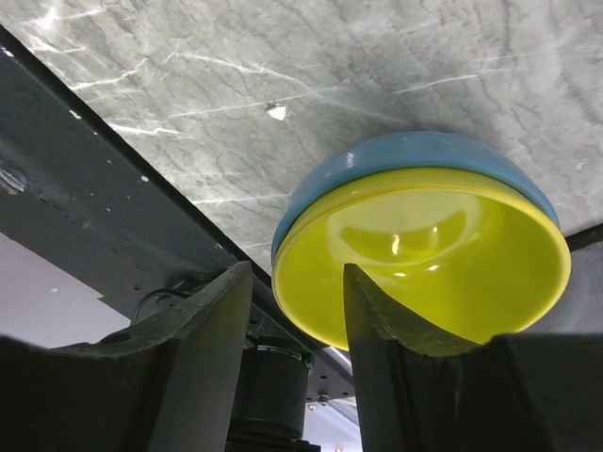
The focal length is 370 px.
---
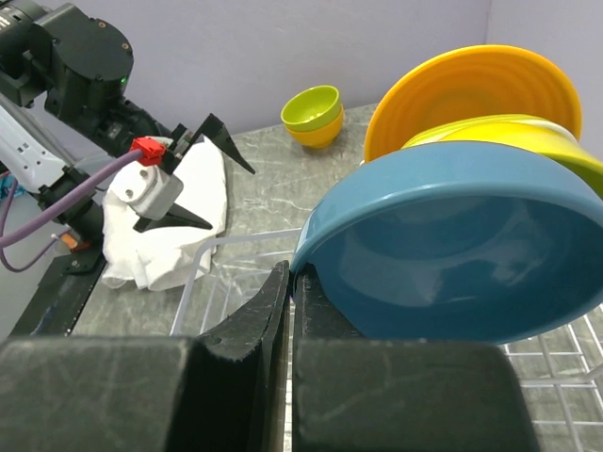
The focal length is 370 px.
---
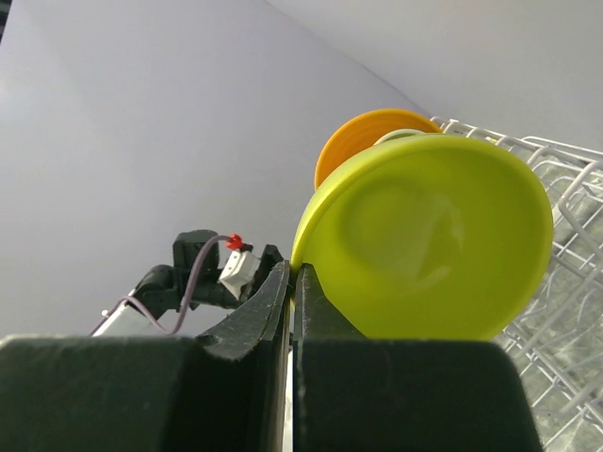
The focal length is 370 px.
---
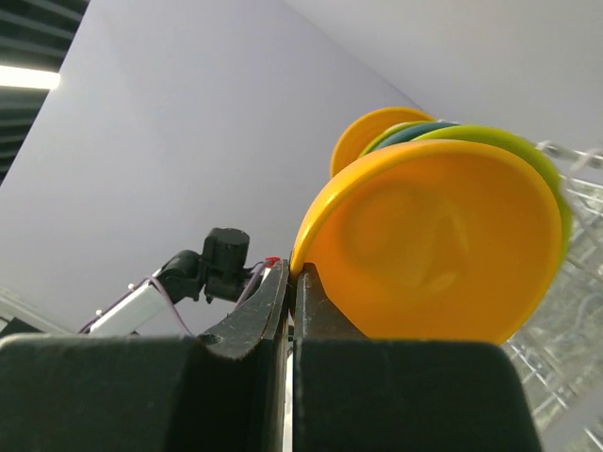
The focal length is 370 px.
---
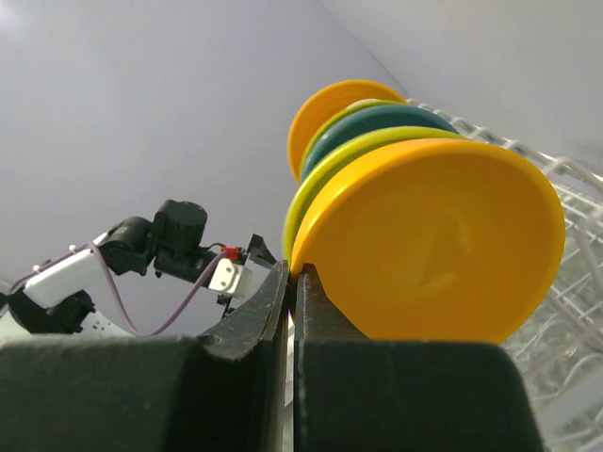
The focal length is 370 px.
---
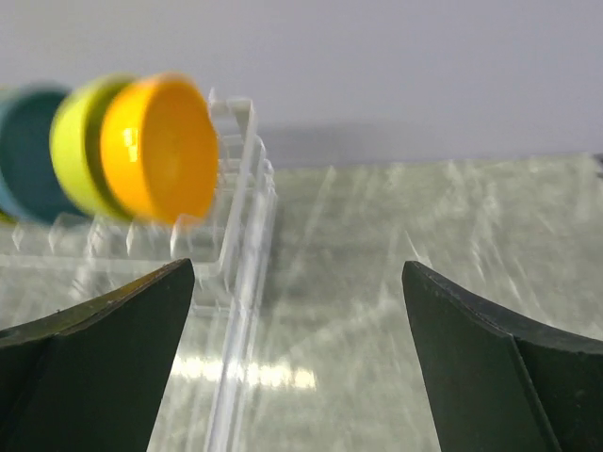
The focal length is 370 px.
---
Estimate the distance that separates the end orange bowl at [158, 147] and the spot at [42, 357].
195 millimetres
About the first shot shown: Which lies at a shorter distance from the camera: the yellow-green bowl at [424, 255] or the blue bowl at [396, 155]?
the blue bowl
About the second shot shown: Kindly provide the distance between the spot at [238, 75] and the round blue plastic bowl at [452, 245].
715 millimetres
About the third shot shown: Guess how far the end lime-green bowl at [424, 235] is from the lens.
180 millimetres
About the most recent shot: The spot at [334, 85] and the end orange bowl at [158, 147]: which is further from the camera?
the spot at [334, 85]
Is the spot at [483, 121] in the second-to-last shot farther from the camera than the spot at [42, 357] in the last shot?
yes
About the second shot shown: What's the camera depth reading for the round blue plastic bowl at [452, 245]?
176 millimetres
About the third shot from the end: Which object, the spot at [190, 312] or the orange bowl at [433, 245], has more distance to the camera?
the spot at [190, 312]
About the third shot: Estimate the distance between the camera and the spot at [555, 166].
489 millimetres
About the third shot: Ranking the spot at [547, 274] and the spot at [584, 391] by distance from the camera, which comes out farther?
the spot at [547, 274]
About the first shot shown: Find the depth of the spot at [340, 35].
135 millimetres
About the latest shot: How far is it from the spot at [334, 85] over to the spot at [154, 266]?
268 millimetres
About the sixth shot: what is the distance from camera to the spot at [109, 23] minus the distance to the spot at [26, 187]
93 millimetres
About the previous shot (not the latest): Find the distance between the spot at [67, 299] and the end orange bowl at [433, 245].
668 millimetres
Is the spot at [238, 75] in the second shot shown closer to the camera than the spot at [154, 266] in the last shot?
no
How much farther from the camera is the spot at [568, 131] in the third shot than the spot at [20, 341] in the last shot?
373 millimetres
